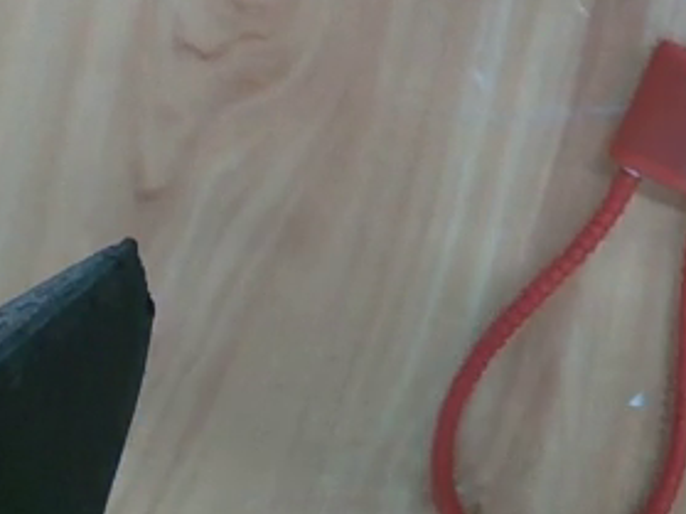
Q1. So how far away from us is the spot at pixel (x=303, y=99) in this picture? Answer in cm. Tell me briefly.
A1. 27.6 cm, roughly.

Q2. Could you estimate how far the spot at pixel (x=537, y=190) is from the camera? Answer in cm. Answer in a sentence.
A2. Its depth is about 26.3 cm.

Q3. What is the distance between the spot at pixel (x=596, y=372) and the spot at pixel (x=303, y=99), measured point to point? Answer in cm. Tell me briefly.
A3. Around 10.2 cm.

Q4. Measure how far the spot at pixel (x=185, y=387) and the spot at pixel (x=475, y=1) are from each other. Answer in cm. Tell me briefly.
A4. About 12.8 cm, straight-line.

